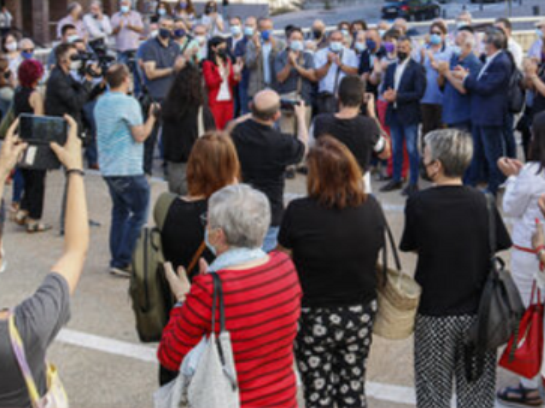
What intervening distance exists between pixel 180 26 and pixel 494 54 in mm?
5836

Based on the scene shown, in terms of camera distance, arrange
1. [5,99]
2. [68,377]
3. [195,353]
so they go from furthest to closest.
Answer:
[5,99] > [68,377] > [195,353]

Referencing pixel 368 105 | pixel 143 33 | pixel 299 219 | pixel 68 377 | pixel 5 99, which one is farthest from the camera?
pixel 143 33

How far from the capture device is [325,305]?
4721 mm

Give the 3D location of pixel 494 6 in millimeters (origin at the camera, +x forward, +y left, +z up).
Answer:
(54068, -12529, 11132)

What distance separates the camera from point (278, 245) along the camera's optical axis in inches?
187

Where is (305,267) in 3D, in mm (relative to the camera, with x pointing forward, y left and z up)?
(4688, -161, -310)

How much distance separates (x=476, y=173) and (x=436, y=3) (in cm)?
3886

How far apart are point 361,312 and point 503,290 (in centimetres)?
74

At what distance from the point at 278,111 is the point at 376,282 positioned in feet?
6.95

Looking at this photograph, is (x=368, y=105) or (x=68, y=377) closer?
(x=68, y=377)

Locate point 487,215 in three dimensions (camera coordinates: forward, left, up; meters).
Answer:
(4.88, -1.09, -0.06)

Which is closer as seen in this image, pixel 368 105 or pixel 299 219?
pixel 299 219

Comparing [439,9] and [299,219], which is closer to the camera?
[299,219]

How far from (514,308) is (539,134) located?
1131mm

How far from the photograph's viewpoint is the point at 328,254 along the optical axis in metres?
4.65

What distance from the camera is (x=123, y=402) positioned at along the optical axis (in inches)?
246

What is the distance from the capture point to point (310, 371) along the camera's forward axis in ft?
15.9

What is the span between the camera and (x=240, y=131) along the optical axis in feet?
22.0

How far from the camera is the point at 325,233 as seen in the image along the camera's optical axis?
4.65 m

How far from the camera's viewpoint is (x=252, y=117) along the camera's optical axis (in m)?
6.68

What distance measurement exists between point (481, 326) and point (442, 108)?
768cm

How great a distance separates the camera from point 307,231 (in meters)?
4.66
